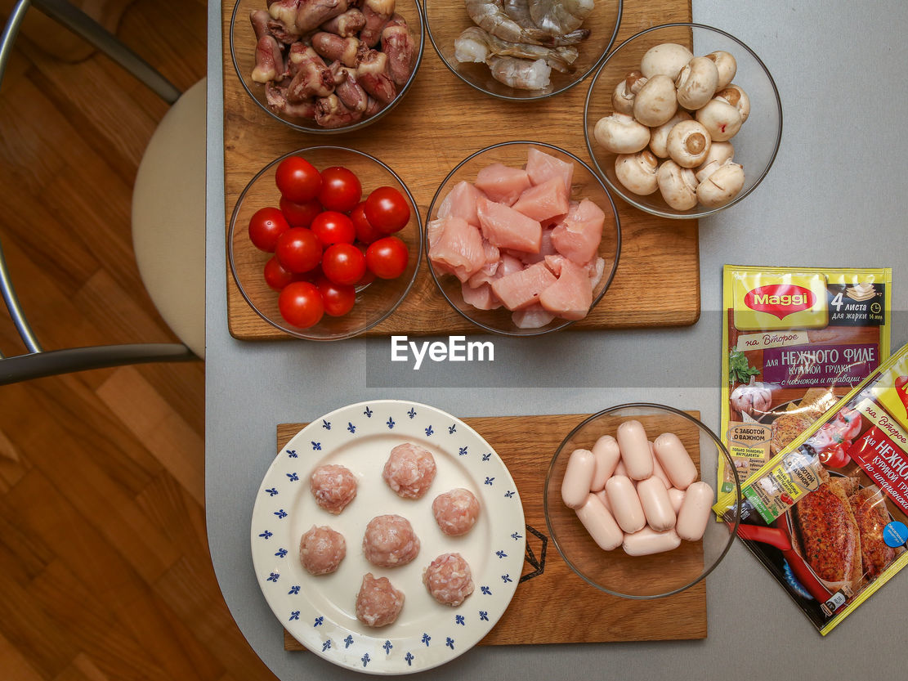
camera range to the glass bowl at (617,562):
64.9 centimeters.
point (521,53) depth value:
63.4 centimeters.
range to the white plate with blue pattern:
67.0 centimeters.
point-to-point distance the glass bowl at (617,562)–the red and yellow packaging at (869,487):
20.7 centimeters.
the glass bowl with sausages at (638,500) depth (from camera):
63.4 centimeters.
